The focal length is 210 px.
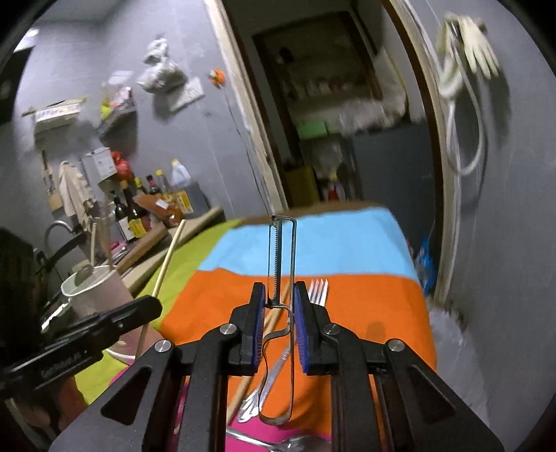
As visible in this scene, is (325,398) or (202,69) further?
(202,69)

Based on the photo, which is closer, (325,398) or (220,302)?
(325,398)

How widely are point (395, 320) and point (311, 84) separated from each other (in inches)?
79.20

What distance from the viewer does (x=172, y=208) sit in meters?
0.81

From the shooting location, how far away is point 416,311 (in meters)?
0.18

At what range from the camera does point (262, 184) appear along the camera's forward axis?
79.2 cm

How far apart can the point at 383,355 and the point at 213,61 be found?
91.8 centimetres

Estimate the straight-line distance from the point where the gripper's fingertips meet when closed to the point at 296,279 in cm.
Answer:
16.2

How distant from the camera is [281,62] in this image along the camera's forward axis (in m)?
1.53

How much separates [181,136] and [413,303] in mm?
918

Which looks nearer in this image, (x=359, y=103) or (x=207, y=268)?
(x=207, y=268)

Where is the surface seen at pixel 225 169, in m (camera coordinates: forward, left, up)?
(0.792, 0.198, 0.244)

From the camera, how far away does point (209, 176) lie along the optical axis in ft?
2.69

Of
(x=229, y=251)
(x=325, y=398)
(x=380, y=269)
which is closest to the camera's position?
(x=325, y=398)

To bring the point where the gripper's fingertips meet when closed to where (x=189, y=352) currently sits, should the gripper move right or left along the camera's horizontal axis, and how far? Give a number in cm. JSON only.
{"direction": "left", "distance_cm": 3.4}

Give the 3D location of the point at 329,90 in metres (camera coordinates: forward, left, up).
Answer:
(1.580, -0.480, 1.272)

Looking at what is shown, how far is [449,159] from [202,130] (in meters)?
0.89

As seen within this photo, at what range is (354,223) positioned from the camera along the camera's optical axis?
36.3 cm

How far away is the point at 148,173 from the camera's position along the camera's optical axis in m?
0.88

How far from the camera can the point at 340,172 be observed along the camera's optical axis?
159.4 cm

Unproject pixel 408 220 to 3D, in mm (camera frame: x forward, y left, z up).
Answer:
(1045, -754, 67)

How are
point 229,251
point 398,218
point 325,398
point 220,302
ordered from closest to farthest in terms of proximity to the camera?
point 325,398
point 220,302
point 229,251
point 398,218

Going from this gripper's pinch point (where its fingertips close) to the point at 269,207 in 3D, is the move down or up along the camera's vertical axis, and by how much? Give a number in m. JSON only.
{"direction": "up", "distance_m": 0.134}

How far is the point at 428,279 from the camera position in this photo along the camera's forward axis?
35.79 inches

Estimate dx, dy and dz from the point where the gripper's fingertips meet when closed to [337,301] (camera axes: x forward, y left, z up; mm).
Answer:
(100, -70, -43)

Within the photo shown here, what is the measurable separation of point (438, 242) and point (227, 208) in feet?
3.20

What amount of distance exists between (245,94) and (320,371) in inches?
32.29
